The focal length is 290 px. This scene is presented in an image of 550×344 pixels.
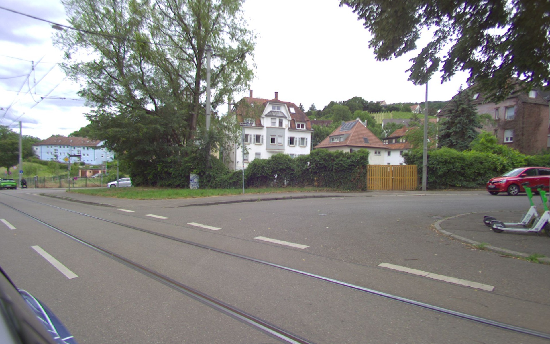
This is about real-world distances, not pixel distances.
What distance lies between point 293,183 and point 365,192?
4.89 m

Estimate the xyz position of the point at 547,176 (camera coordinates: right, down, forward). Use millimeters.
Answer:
(14836, 300, 15323)

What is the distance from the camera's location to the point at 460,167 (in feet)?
62.2

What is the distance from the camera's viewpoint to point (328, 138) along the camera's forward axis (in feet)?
217

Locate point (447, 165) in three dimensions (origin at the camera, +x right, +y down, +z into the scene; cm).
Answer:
(1182, -33, 1907)

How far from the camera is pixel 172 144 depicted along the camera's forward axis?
25.5 m

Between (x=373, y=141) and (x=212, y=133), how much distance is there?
47.6 meters

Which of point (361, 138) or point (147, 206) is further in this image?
point (361, 138)

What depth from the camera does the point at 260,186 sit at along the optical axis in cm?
2037

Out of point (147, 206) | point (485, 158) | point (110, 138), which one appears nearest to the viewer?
point (147, 206)

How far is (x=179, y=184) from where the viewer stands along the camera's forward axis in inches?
888

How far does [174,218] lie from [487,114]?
1642 inches

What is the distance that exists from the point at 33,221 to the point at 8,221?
4.62ft

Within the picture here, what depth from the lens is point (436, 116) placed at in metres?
50.0

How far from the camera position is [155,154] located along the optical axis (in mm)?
22964

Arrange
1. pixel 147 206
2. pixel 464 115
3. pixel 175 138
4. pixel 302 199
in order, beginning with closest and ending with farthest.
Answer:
pixel 147 206, pixel 302 199, pixel 175 138, pixel 464 115

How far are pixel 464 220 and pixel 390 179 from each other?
11038mm

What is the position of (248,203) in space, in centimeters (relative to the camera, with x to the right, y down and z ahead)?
(-112, 162, 1447)

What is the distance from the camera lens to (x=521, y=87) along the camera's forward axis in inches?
412

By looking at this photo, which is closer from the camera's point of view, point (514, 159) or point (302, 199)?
point (302, 199)

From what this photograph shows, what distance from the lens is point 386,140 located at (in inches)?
2810

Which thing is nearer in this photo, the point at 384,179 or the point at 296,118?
the point at 384,179

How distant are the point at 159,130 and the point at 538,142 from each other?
48059 mm
